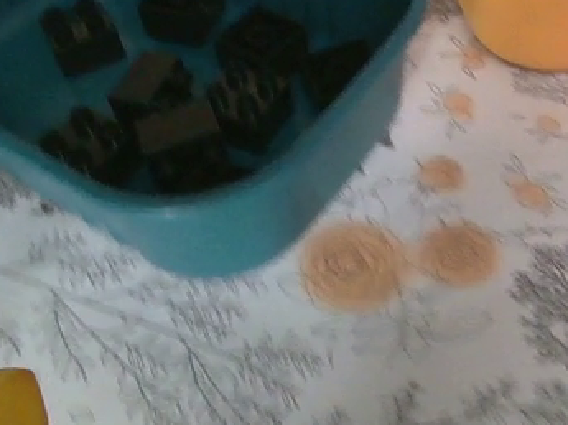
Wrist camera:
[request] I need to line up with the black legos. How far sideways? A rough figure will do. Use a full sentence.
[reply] Seen from the wrist camera, the black legos is offset from the fingertips by 8 centimetres left.
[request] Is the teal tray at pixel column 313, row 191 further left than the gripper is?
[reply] Yes.
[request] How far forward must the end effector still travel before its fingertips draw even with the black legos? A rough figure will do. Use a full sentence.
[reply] In the gripper's forward direction, the gap from the tips to the black legos measures 19 centimetres.
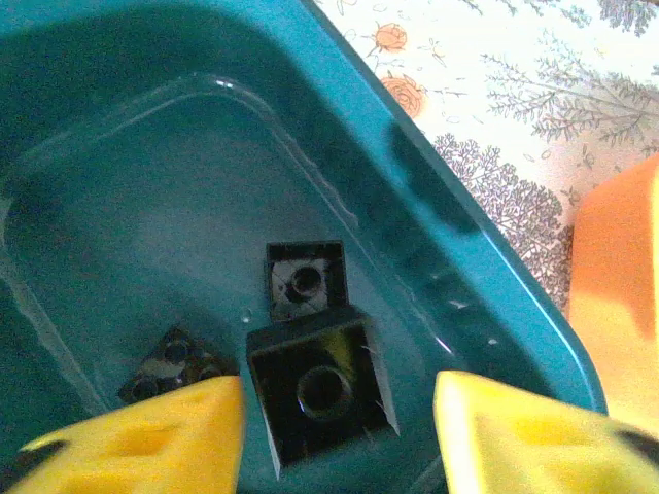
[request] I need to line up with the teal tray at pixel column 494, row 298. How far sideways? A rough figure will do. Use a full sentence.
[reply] Seen from the wrist camera, the teal tray at pixel column 494, row 298 is offset from the fingertips by 6 centimetres right.
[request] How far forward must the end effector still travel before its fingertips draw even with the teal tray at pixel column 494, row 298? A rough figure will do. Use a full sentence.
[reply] In the gripper's forward direction, the gap from the tips to the teal tray at pixel column 494, row 298 measures 6 centimetres.
